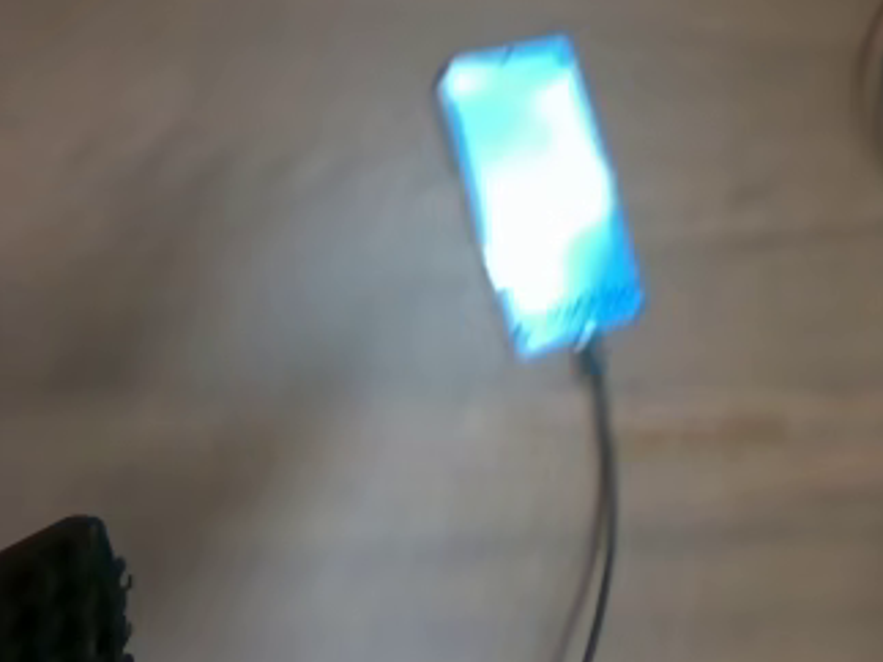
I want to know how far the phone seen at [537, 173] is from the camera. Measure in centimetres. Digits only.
47.8
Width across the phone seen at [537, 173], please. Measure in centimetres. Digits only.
8.0
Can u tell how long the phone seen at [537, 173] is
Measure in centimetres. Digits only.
16.4
